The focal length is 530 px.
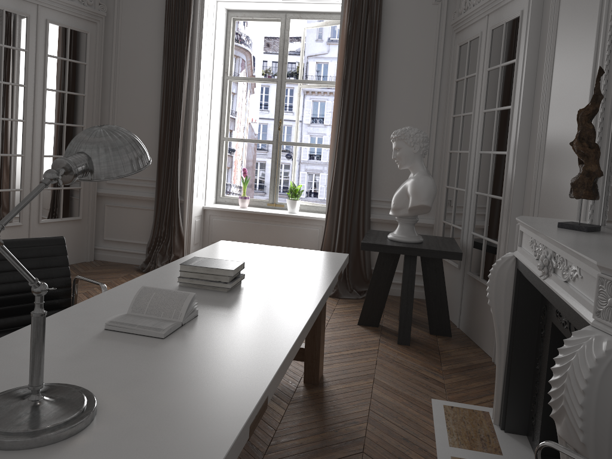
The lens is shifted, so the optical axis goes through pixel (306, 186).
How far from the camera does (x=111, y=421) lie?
124 centimetres

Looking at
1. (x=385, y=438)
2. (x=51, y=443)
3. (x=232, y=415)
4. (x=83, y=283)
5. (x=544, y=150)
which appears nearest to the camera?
(x=51, y=443)

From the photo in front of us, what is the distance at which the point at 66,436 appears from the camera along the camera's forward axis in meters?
1.16

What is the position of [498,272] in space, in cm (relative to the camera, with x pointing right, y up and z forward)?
(104, -47, 285)

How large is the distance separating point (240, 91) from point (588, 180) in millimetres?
7354

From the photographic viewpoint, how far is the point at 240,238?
6.10 m

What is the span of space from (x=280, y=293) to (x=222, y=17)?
4.56m

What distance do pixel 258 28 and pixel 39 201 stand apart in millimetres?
5077

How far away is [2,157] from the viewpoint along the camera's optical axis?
16.2ft

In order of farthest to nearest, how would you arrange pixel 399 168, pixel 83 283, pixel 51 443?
pixel 83 283
pixel 399 168
pixel 51 443

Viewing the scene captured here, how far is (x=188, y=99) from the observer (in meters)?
5.74

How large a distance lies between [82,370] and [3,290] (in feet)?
3.46

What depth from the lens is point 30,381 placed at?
1.21 meters

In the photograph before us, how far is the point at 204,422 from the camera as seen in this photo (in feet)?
4.15

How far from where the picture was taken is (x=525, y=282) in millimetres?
2741

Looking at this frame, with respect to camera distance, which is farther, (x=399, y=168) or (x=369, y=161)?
(x=369, y=161)

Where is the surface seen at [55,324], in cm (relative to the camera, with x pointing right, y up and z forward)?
(-88, -48, 184)

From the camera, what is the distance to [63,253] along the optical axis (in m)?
2.50

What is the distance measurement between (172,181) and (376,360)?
121 inches

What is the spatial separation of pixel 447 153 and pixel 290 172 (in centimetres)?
449

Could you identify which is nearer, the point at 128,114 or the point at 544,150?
the point at 544,150

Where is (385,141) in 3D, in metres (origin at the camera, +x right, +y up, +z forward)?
(0.81, 0.46, 5.38)

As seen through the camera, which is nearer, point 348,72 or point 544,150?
point 544,150
